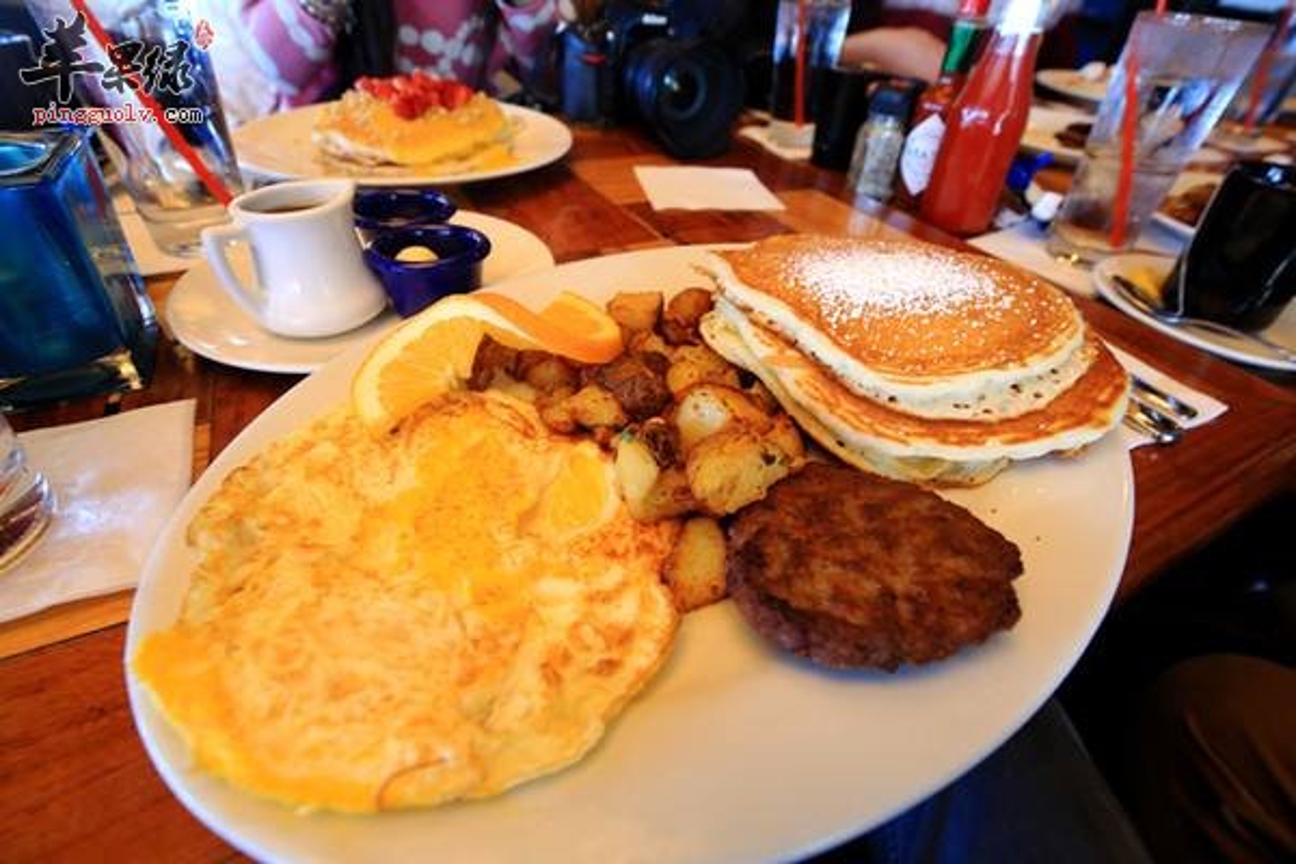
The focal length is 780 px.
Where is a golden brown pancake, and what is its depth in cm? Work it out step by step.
Position in the image: (914, 433)
Edges: (707, 342), (1104, 433)
Span in pixels = sqrt((1104 - 707)**2 + (433 - 342)**2) = 407 px
True span ~ 14.9 cm
Depth = focal length * true span / span in pixels = 780 * 14.9 / 407 = 28.6 cm
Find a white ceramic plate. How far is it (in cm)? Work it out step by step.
Position in the image: (301, 357)
Edges: (180, 340), (547, 249)
Span in pixels = sqrt((547 - 180)**2 + (340 - 249)**2) = 378 px
True span ~ 16.0 cm
Depth = focal length * true span / span in pixels = 780 * 16.0 / 378 = 33.0 cm
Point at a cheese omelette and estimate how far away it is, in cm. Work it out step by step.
Position in the image: (409, 610)
Edges: (145, 683), (672, 541)
Span in pixels = sqrt((672 - 145)**2 + (683 - 541)**2) = 546 px
True span ~ 15.0 cm
Depth = focal length * true span / span in pixels = 780 * 15.0 / 546 = 21.4 cm
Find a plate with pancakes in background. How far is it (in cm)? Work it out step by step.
Position in the image: (402, 137)
Edges: (234, 141), (567, 132)
Span in pixels = sqrt((567 - 234)**2 + (141 - 132)**2) = 333 px
True span ~ 22.1 cm
Depth = focal length * true span / span in pixels = 780 * 22.1 / 333 = 51.8 cm
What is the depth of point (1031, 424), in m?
0.285
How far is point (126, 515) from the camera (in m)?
0.249
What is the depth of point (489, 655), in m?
0.210
